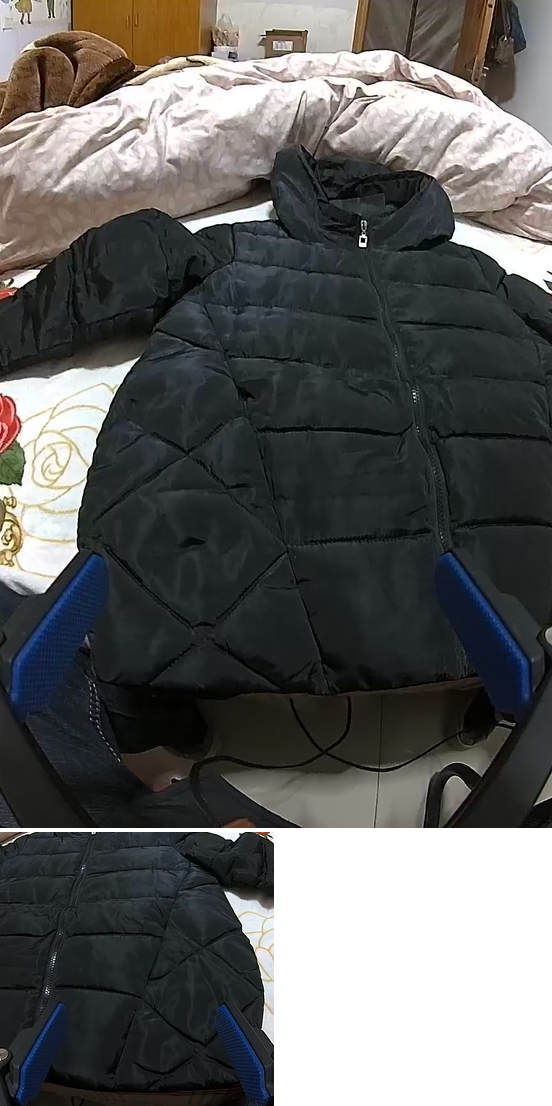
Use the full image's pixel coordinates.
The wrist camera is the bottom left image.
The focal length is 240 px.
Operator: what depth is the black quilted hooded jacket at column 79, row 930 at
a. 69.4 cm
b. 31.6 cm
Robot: b
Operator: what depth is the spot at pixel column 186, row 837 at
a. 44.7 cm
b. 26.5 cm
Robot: a
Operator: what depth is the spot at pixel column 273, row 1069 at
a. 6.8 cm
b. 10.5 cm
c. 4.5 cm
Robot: a
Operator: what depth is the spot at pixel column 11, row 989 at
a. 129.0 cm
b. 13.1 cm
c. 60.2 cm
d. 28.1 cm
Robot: d
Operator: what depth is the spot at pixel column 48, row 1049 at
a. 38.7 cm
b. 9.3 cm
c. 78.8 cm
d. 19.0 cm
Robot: b
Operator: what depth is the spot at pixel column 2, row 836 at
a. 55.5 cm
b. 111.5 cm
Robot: a
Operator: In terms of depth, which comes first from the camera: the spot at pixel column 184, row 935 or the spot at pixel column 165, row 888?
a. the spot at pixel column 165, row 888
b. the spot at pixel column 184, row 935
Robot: b
